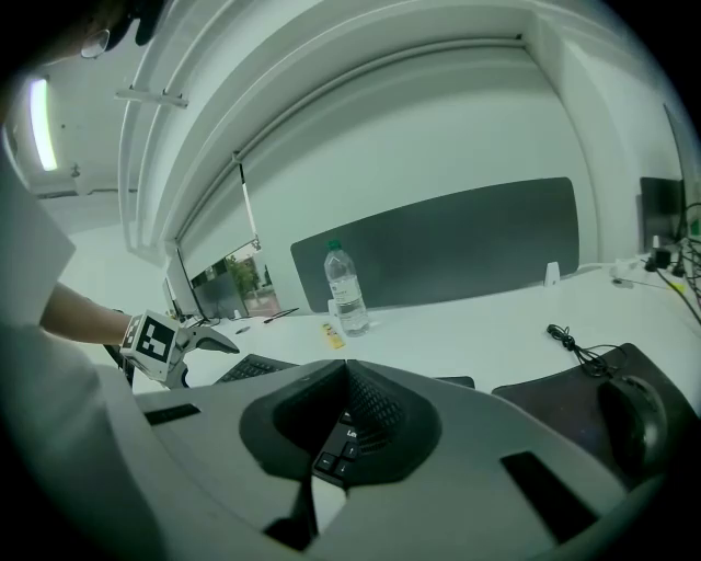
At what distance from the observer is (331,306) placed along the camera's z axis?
49.2 cm

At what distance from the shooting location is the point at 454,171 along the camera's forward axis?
19.03 inches

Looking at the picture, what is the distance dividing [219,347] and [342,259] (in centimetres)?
30.5

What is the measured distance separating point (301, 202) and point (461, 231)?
27.69 inches

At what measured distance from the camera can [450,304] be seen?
364 millimetres

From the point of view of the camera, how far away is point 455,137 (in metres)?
0.44

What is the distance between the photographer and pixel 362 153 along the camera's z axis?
0.59 metres

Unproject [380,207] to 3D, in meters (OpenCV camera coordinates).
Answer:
(0.115, -0.284, 0.622)

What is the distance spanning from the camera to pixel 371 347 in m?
0.31

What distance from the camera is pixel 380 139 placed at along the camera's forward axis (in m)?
0.54

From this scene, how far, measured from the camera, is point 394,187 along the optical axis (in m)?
0.58

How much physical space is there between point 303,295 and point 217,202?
1067 millimetres

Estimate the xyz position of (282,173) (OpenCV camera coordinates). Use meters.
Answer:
(-0.366, -0.556, 0.750)

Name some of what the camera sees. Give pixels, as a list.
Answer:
- mouse [635,421]

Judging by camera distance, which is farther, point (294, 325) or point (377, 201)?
point (377, 201)

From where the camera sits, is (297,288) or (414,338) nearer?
(414,338)

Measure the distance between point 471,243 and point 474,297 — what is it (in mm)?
131
